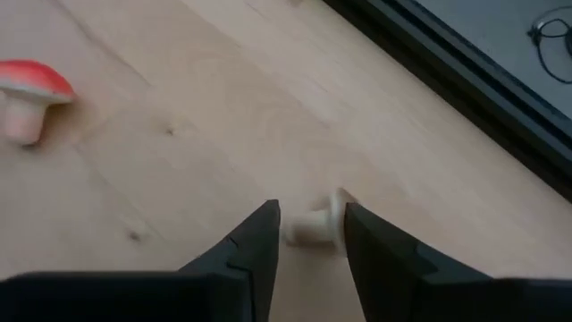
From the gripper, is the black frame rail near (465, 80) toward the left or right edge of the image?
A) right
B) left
A
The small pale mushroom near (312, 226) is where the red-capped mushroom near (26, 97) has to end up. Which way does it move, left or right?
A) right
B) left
A
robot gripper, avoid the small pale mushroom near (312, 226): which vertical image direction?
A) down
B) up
B
